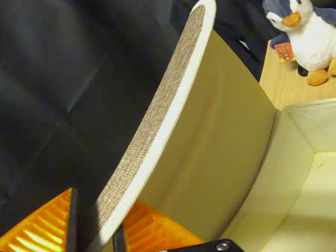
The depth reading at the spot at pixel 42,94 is 65.3 centimeters.
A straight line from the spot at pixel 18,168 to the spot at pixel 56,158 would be 12.5 centimeters long.
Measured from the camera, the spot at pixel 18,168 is 62.1 centimeters away.
